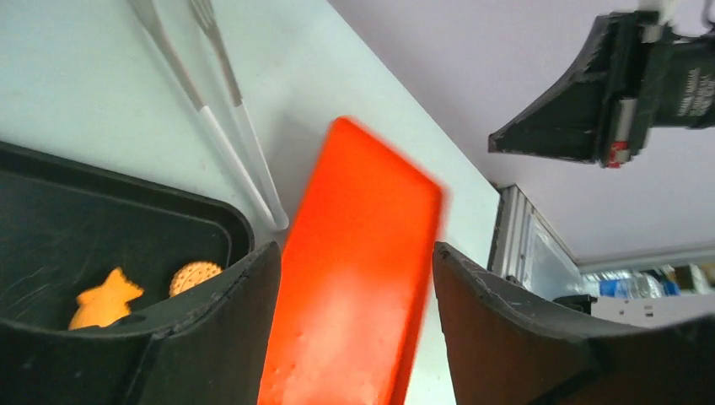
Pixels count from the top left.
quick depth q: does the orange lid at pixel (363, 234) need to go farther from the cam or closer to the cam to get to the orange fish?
closer
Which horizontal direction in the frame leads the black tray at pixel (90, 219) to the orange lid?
right
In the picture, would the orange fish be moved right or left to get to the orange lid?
right
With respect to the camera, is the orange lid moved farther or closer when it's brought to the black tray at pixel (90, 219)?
closer
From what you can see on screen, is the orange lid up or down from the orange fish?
up
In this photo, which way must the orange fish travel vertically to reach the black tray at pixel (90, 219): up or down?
up
